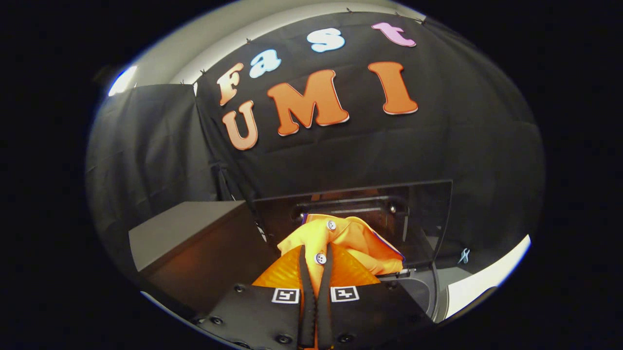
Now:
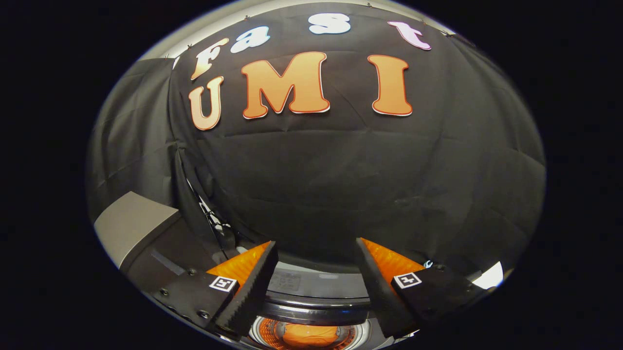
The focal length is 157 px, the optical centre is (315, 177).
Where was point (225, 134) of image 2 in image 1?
[264, 151]
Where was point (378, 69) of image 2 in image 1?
[379, 75]
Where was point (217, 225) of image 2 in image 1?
[262, 235]
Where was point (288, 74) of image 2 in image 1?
[308, 93]
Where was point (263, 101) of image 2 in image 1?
[293, 119]
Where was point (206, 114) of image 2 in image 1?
[244, 136]
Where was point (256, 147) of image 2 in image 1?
[294, 158]
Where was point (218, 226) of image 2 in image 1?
[263, 236]
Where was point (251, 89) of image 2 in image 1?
[280, 109]
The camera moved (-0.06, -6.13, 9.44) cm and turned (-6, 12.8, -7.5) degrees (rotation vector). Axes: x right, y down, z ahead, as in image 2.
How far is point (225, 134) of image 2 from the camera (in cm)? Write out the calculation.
Same point in image 1: (264, 151)
Lens distortion: too large to triangulate
Depth by eye ≈ 65.6 cm
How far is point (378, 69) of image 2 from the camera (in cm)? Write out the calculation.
Same point in image 1: (379, 75)
Lens distortion: too large to triangulate
Depth by eye ≈ 41.7 cm
